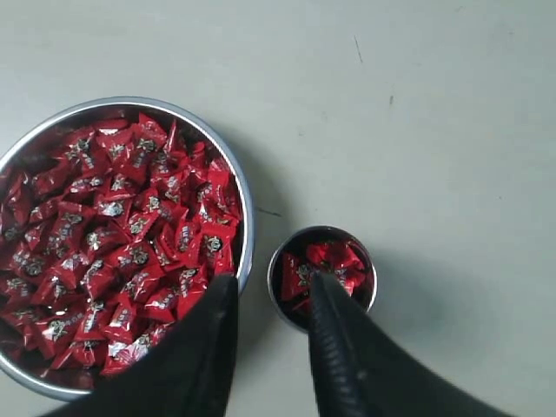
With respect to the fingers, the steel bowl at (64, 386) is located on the left.
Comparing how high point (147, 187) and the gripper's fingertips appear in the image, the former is higher.
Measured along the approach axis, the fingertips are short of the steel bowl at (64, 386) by 13.6 cm.
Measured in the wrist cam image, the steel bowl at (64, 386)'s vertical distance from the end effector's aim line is 16.3 cm down.
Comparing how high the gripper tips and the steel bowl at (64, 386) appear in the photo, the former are higher.
